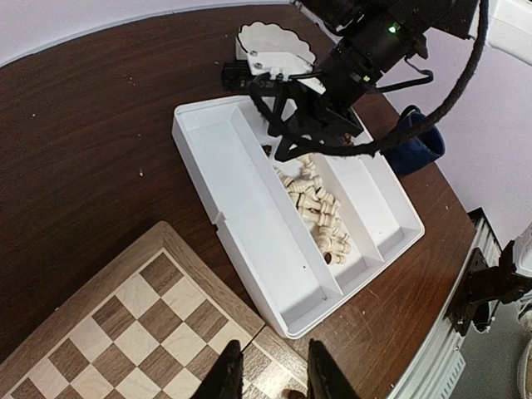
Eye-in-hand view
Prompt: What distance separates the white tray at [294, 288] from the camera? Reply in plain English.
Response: Depth: 30.5 cm.

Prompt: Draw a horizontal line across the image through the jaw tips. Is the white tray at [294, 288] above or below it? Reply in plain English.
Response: In the image, the white tray at [294, 288] is above the jaw tips.

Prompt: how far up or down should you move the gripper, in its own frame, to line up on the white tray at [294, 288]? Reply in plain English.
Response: Go 12.3 cm down.

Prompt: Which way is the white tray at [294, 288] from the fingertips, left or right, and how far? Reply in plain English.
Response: It's 2.1 cm to the right.

